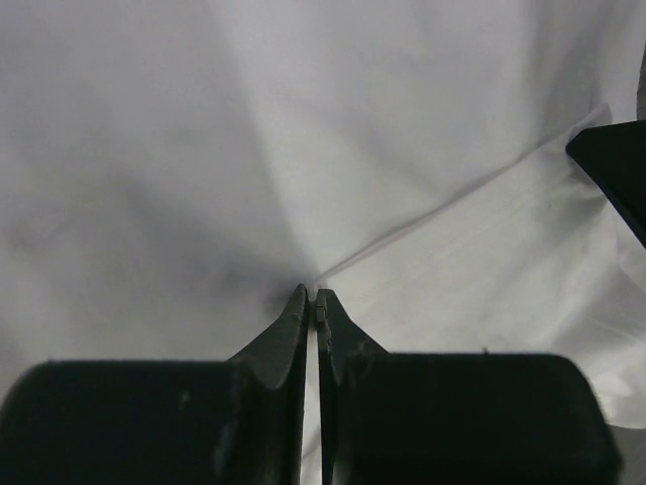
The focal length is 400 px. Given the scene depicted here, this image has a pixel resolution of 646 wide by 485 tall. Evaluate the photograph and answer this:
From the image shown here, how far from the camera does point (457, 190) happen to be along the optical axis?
0.170 metres

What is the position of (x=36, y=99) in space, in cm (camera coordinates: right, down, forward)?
(-7.6, -3.9, 10.4)

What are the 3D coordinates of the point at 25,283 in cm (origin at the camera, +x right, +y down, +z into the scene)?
(-8.7, 1.1, 11.4)

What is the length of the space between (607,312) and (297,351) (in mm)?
211

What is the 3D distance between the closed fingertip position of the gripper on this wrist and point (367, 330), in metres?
0.034

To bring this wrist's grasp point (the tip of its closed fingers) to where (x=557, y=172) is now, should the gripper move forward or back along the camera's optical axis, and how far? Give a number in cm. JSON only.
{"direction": "forward", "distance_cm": 3.6}

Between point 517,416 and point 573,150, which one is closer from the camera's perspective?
point 517,416

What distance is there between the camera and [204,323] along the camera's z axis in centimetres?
13.9

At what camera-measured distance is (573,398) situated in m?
0.033

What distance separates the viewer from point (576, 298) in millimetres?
213

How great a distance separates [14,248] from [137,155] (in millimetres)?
43

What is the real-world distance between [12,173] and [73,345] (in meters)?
0.054

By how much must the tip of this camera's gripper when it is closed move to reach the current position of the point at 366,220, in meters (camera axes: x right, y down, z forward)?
(0.020, -0.028, 0.006)

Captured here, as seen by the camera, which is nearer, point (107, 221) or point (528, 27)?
point (107, 221)

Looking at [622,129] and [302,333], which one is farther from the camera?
[622,129]

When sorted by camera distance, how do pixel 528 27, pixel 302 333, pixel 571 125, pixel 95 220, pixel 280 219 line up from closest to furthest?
pixel 302 333 < pixel 95 220 < pixel 280 219 < pixel 528 27 < pixel 571 125

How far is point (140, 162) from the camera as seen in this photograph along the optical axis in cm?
11.8

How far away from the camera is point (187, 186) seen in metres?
0.125

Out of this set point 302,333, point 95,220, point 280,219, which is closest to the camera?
point 302,333

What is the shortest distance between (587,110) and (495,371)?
0.202 m

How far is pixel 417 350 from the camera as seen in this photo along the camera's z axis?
182 millimetres

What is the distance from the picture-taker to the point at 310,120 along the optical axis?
0.445 feet

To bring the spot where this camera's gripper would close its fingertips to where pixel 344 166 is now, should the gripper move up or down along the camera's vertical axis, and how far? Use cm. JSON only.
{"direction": "up", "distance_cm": 4.7}

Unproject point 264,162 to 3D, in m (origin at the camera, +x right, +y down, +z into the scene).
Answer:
(-0.020, -0.028, 0.133)

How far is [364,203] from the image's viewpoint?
6.02 inches

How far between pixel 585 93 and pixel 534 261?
0.082 metres

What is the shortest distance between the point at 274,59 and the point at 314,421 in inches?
4.41
